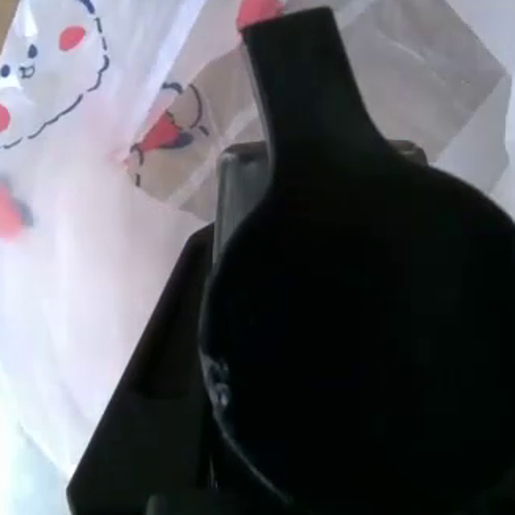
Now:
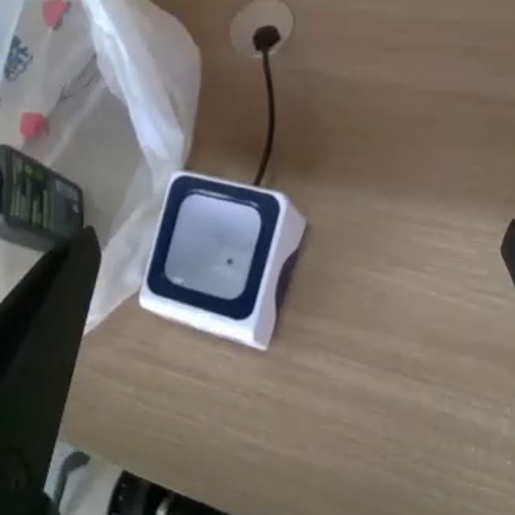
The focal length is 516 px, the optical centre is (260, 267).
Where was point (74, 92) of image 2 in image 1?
out of view
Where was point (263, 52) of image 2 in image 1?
out of view
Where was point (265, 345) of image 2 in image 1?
out of view
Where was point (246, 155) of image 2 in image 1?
out of view
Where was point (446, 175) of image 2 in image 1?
out of view
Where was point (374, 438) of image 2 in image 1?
out of view
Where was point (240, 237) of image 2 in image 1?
out of view
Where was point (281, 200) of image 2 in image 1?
out of view
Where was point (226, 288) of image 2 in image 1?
out of view
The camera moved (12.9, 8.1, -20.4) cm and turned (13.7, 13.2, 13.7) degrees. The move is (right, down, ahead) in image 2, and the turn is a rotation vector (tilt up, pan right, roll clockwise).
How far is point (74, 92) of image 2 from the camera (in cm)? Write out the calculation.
Match in image 1: out of view, so can't triangulate
Depth by eye: about 49.2 cm
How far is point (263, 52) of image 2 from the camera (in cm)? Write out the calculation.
Match in image 1: out of view, so can't triangulate
Depth by eye: about 46.1 cm
